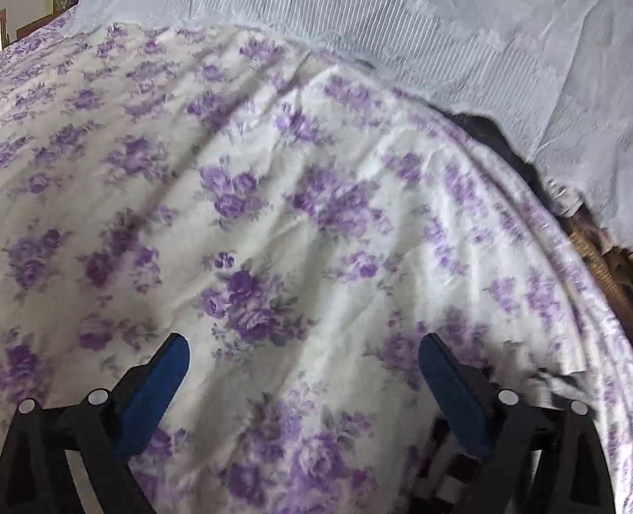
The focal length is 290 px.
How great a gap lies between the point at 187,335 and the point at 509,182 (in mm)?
389

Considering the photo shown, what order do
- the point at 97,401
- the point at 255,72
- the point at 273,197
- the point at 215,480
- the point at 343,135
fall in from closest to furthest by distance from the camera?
the point at 97,401 < the point at 215,480 < the point at 273,197 < the point at 343,135 < the point at 255,72

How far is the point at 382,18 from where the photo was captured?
0.330 meters

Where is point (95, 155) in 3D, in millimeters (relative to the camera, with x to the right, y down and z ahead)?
(-165, -77, 160)

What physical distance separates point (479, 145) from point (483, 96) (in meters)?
0.124

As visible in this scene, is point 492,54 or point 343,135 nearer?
point 343,135

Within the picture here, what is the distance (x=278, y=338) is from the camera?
0.134m

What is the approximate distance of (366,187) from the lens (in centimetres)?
21.5

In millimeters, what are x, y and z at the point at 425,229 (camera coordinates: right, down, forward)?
(84, -21, 209)

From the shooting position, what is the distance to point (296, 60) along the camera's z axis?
11.79 inches

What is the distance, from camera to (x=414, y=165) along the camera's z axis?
0.250m

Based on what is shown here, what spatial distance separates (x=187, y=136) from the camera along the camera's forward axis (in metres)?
0.194

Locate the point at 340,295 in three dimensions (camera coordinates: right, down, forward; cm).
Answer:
(1.3, 2.1, 15.9)

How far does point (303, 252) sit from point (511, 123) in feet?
1.474

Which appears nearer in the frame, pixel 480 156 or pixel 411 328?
pixel 411 328

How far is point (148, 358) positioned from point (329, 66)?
355 mm

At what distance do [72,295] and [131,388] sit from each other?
0.263ft

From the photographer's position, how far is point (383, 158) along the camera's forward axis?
240mm

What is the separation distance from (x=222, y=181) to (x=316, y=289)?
0.308ft

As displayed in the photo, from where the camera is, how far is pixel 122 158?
16.5cm

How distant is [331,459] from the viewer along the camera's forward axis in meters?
0.112

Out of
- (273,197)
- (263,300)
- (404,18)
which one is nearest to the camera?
(263,300)

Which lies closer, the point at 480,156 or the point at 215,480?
the point at 215,480
